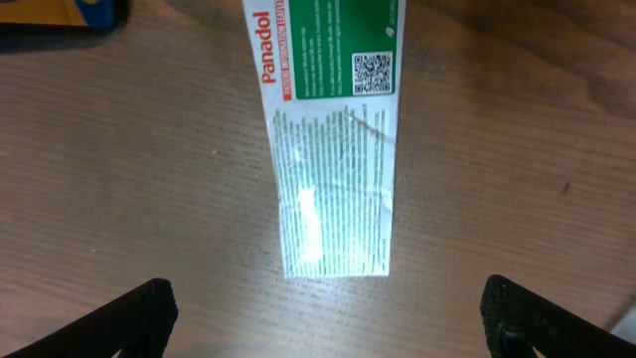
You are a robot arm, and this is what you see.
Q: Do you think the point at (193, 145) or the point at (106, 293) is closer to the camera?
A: point at (193, 145)
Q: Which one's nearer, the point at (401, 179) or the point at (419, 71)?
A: point at (419, 71)
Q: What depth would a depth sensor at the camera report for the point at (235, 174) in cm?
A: 16.1
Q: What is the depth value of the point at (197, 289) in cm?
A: 19.5
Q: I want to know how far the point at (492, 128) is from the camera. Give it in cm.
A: 14.4
